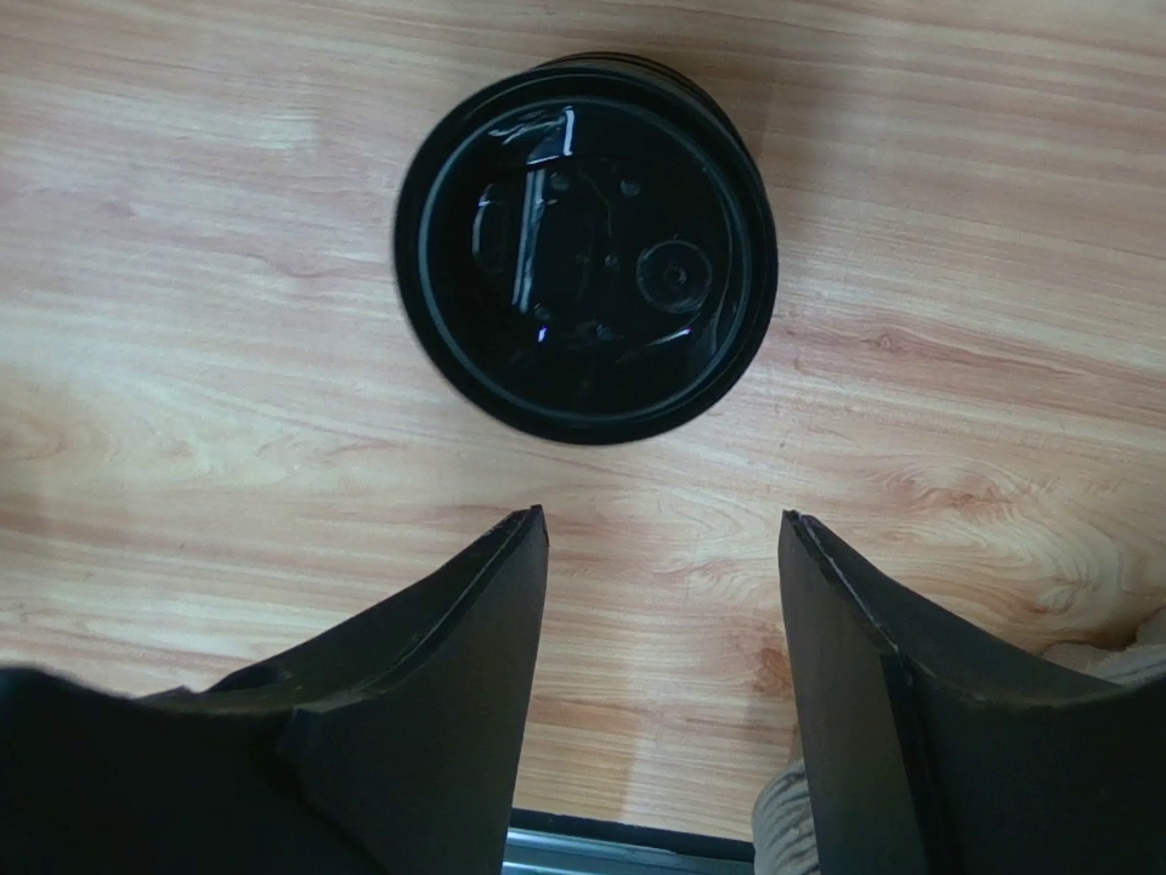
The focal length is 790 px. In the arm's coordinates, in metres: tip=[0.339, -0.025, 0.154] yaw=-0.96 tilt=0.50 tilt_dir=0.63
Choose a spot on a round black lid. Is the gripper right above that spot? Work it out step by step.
Round black lid: pixel (583, 235)
Spot straight below the gripper: (665, 422)
Gap right in the picture ≈ -0.019 m
Gap up in the picture ≈ 0.045 m
Picture right, in the arm's axes = (cos(yaw), sin(yaw)) = (cos(-0.96), sin(-0.96)) = (0.574, -0.819)
Picture up, in the arm's axes = (-sin(yaw), cos(yaw)) = (0.819, 0.574)
Move = gap right × picture right + gap up × picture up = -0.019 × (0.574, -0.819) + 0.045 × (0.819, 0.574) = (0.026, 0.041) m
New position = tip + move = (0.339, -0.025) + (0.026, 0.041) = (0.365, 0.016) m
Length of the move = √(0.026² + 0.041²) = 0.049 m
Lined up (within 0.02 m)? 0.049 ≥ 0.02, so no
